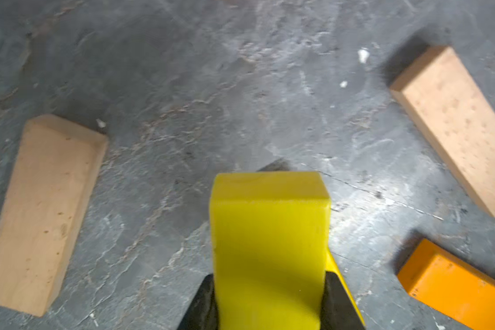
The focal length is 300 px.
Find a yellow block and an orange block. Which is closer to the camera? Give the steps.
Yellow block: pixel (270, 210), depth ≈ 6.7 cm
Orange block: pixel (436, 276), depth ≈ 16.1 cm
Depths: 6.7 < 16.1
Answer: yellow block
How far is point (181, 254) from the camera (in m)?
0.159
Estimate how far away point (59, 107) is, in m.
0.138
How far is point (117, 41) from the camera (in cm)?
13.4
